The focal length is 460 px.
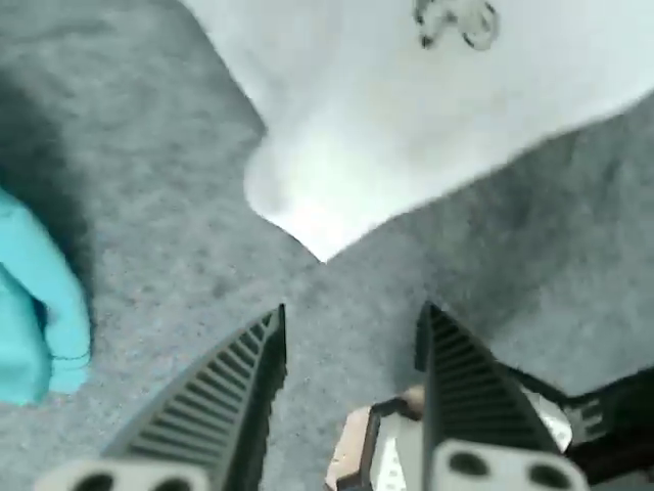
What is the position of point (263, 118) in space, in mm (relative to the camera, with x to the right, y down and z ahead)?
(-22, -45, 161)

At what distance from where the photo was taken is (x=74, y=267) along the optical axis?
0.186 metres

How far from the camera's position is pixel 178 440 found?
81 millimetres

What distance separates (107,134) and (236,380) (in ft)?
0.358

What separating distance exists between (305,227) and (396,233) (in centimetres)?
3.9

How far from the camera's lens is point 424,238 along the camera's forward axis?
7.46 inches

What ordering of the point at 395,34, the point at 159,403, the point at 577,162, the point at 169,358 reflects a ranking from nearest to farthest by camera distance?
the point at 159,403, the point at 395,34, the point at 577,162, the point at 169,358

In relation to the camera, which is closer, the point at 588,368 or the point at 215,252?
the point at 215,252

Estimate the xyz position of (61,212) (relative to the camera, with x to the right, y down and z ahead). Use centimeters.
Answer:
(-9.9, -1.3, 17.4)

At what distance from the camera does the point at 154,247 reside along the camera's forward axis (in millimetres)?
184

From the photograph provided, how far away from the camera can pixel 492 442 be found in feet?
0.263

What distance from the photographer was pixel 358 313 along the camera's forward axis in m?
0.207

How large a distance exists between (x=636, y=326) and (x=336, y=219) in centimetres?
16.1

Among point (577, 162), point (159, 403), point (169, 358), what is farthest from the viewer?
point (169, 358)

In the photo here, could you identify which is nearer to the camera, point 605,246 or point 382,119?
point 382,119

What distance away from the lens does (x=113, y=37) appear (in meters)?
0.146

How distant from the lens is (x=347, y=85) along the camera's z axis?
15.4 cm

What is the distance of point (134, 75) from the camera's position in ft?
0.500

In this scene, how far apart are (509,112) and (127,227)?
0.484ft

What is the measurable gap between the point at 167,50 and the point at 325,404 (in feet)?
0.569

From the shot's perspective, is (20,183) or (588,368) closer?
(20,183)

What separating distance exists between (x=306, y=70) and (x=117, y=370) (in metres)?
0.159

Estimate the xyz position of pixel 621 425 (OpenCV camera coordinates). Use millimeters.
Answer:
(163, 97, 254)
